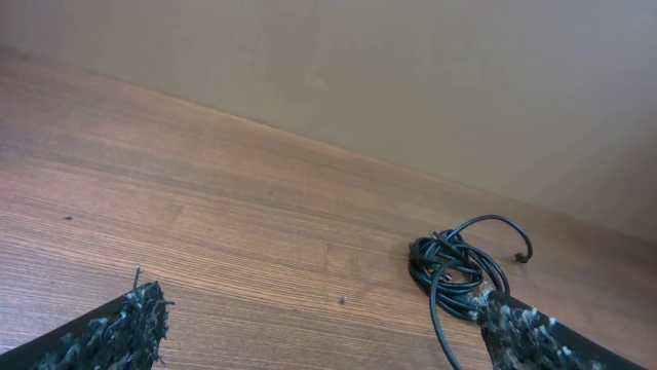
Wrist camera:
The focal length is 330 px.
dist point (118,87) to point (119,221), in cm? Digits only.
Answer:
33.2
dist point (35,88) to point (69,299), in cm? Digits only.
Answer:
37.5
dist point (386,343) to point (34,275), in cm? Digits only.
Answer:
28.7
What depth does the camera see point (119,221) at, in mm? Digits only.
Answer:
314
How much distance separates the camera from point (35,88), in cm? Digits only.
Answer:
45.6
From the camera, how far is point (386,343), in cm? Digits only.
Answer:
30.0
